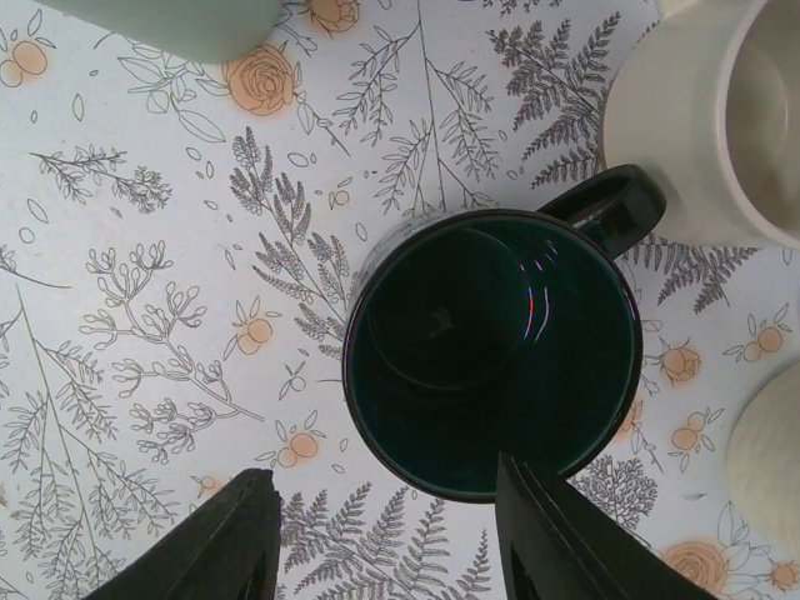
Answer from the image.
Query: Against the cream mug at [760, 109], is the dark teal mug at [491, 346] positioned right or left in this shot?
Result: Left.
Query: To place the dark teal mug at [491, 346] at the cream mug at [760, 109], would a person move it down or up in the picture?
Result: Up.
